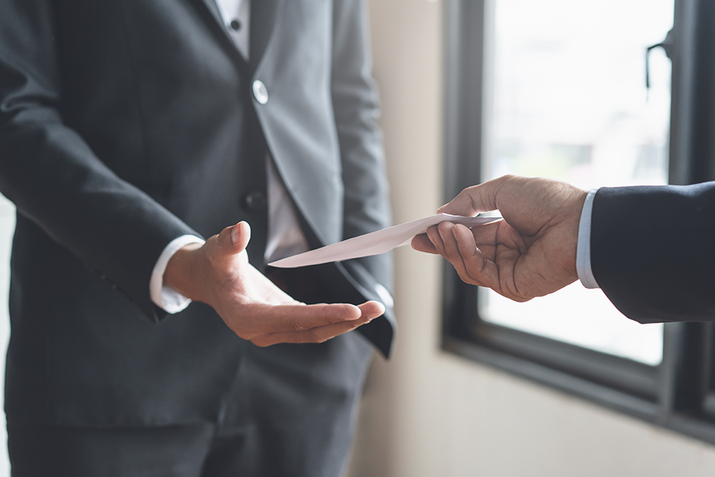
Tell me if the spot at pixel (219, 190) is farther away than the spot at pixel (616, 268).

yes

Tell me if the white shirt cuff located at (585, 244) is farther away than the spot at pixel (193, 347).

no

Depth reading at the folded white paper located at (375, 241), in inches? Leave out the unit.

22.2

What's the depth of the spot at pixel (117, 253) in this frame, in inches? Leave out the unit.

24.8

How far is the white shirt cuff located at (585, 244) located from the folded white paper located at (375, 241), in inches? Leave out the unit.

6.8

